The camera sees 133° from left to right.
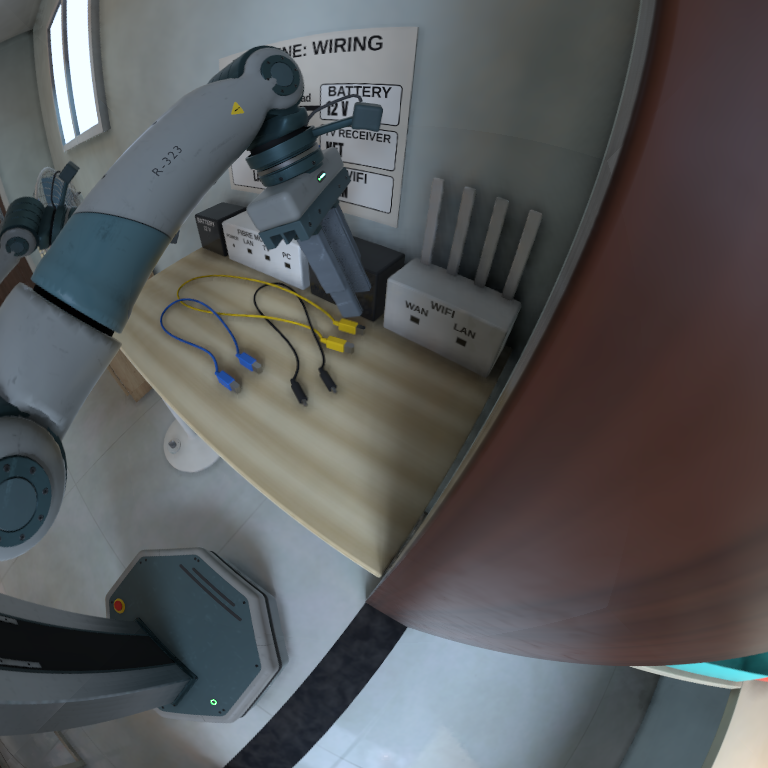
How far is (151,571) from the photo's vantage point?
2.303ft

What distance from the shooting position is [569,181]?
0.922ft

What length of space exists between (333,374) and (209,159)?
11.76 inches

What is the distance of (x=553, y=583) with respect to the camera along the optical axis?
76 millimetres

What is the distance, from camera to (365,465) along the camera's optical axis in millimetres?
346

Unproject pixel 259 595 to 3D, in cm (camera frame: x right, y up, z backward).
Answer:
(-35.0, -59.5, -75.1)

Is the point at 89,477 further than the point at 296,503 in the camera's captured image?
Yes

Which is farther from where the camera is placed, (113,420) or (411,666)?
(113,420)

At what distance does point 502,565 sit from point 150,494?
148.6cm

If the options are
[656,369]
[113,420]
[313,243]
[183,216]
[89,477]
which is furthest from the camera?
[113,420]

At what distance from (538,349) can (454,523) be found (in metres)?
0.062

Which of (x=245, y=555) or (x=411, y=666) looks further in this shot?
(x=245, y=555)

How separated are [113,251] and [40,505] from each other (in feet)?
0.495

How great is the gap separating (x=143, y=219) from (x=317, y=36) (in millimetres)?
419

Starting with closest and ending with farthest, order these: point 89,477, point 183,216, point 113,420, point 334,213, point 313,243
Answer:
point 183,216 → point 313,243 → point 334,213 → point 89,477 → point 113,420

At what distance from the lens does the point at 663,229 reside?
1.9 cm

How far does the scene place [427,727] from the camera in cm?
65.3

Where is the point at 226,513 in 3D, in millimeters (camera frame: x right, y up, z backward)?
(-603, -496, -1099)

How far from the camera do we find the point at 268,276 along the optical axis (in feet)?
1.840

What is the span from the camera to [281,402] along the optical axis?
389mm

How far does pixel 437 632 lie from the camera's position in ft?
1.438

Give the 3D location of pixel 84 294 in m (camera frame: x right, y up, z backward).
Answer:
(-0.162, 0.049, -0.122)

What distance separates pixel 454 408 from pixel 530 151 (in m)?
0.326
